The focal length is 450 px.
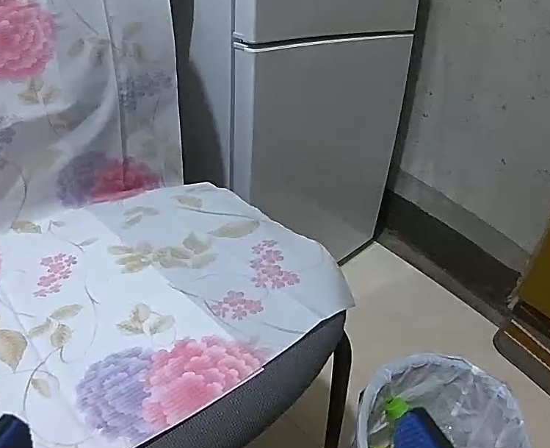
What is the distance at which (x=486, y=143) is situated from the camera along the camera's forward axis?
1011mm

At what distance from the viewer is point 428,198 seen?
1195 millimetres

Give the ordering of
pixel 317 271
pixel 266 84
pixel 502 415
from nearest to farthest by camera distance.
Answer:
pixel 317 271
pixel 502 415
pixel 266 84

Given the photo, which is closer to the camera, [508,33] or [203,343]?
[203,343]

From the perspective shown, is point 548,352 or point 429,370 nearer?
point 429,370

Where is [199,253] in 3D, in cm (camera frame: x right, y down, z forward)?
(-7.9, 3.0, 47.0)

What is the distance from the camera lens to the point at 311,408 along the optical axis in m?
0.838

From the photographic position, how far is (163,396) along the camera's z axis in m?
0.322

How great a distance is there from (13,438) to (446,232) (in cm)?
121.9

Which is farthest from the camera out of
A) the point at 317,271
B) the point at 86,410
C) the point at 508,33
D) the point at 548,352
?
the point at 548,352

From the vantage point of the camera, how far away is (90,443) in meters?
0.278

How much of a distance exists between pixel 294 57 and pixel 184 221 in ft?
1.152

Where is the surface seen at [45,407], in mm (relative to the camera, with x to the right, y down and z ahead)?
(-176, 139, 296)

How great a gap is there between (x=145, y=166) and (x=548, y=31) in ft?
2.854

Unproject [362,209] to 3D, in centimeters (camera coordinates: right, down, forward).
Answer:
(21.9, -4.0, 112.4)

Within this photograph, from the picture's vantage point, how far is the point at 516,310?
1.074 meters

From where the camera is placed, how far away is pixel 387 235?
130.0cm

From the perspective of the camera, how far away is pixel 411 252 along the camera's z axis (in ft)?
4.129

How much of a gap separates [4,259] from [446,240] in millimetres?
1077

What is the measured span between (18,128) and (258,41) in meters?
0.357

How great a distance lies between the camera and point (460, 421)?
0.635 meters

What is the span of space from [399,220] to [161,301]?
38.96 inches

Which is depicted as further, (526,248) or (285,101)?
(526,248)
